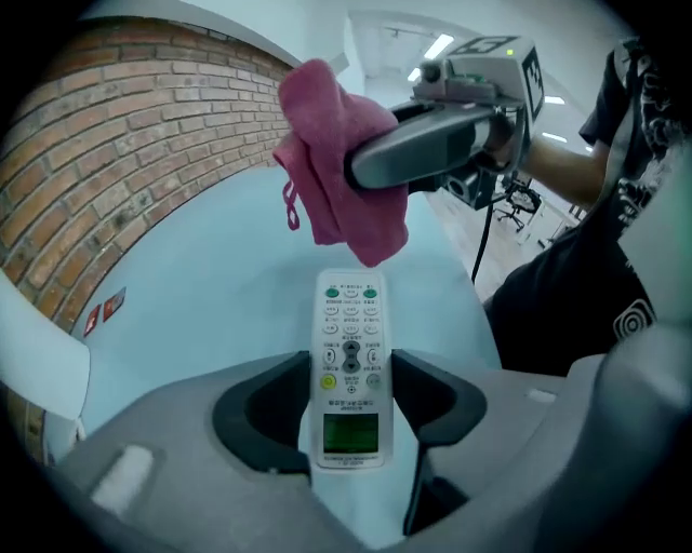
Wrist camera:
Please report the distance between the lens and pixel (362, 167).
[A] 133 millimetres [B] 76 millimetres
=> B
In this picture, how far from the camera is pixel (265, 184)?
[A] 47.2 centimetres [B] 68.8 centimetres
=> A
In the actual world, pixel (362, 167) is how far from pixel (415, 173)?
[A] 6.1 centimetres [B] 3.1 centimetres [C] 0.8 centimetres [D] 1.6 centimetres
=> B
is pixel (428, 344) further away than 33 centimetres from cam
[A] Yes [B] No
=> B
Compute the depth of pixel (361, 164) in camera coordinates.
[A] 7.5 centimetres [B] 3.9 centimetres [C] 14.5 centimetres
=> A
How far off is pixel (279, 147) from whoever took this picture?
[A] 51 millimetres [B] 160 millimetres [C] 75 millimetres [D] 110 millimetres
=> C
